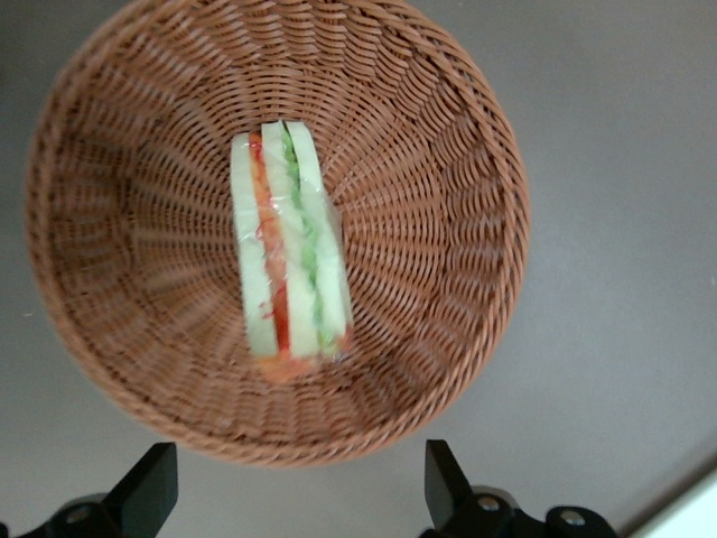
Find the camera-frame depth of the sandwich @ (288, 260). roughly 0.232 m
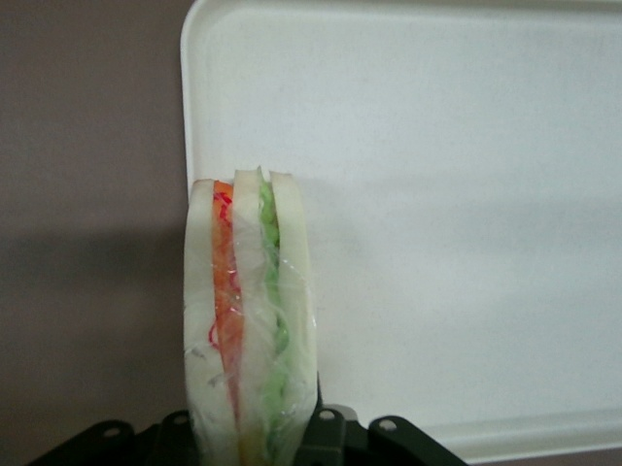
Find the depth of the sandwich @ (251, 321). roughly 0.114 m
